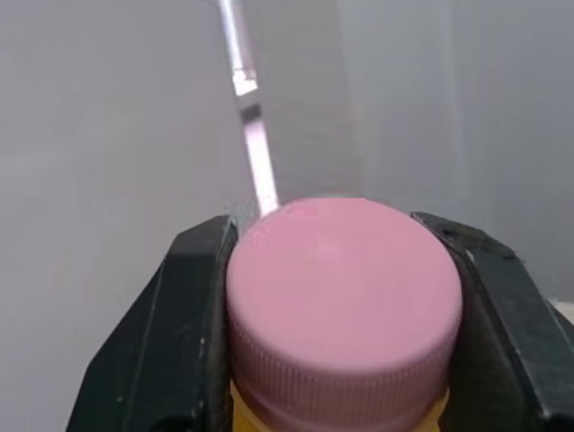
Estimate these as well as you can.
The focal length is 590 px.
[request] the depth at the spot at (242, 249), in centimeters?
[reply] 8 cm
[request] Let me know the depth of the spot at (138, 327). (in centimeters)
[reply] 7 cm
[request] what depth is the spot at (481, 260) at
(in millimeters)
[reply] 78 mm
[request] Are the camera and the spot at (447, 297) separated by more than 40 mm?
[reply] yes
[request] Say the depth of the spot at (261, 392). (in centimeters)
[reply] 8 cm
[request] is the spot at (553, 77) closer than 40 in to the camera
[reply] yes
